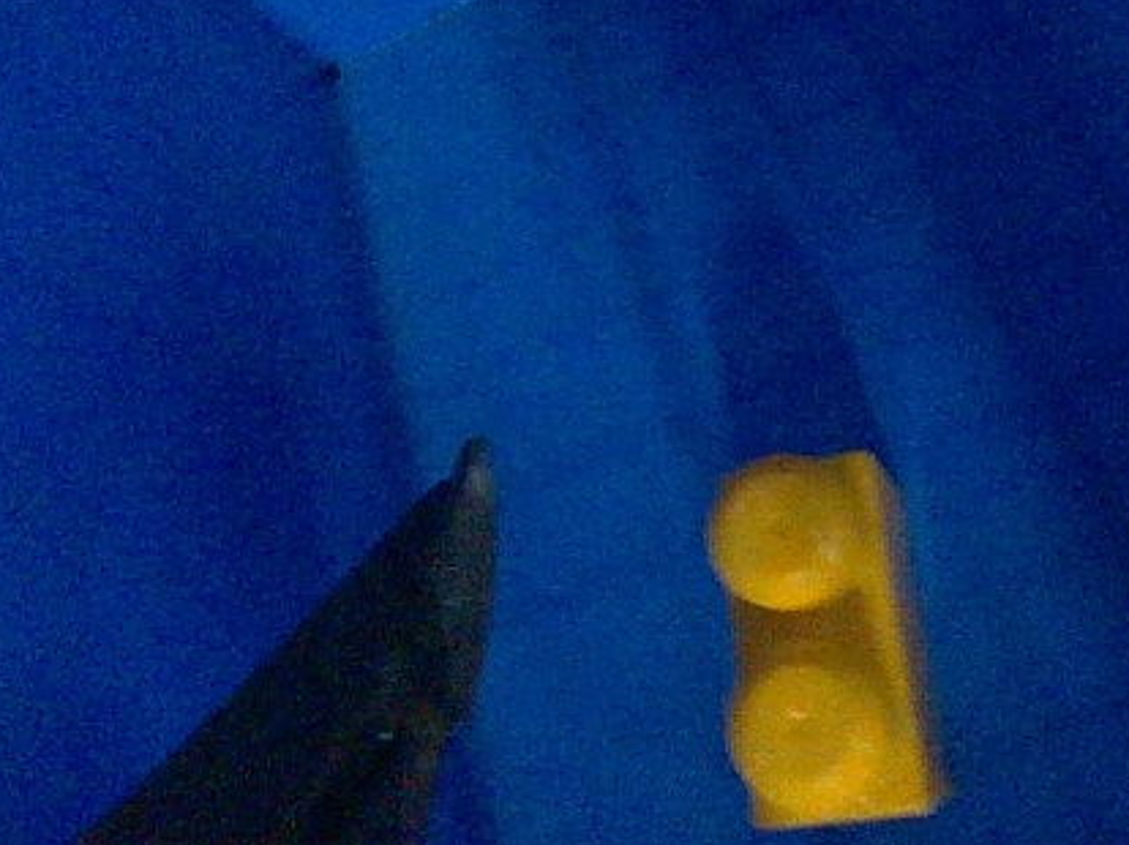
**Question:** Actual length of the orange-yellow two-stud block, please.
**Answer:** Approx. 2.6 in.

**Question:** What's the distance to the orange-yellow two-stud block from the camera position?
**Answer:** Approx. 7.7 in.

